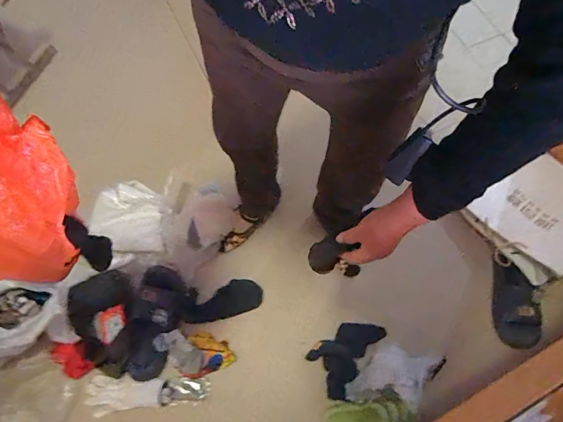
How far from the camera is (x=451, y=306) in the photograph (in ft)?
3.405

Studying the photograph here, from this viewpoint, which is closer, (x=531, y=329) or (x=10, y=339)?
(x=10, y=339)

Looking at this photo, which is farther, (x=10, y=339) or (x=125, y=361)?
(x=125, y=361)

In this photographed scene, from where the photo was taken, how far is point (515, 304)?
102.4 centimetres

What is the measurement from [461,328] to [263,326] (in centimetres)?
53.5

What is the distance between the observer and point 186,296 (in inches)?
40.69

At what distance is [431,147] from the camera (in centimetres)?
43.6

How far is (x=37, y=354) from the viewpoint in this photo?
0.982m

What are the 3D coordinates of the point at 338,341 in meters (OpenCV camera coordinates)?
(0.155, 0.353, 1.009)

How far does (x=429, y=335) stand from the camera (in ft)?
3.277

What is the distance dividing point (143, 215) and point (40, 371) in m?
0.474

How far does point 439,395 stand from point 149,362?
2.398 ft

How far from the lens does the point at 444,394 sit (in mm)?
922

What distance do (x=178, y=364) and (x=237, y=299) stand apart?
225mm

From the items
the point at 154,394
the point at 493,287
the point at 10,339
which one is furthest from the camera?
the point at 493,287

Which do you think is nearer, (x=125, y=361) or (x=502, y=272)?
(x=125, y=361)

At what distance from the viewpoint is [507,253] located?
3.603ft

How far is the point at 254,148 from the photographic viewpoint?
0.885 metres

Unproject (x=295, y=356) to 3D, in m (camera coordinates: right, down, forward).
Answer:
(0.038, 0.388, 0.999)

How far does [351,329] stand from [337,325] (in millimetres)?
38

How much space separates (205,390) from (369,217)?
72.0 centimetres

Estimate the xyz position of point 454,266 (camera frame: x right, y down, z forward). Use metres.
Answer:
(0.493, 0.157, 1.067)

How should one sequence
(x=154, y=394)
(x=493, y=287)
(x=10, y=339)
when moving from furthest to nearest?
(x=493, y=287) → (x=154, y=394) → (x=10, y=339)
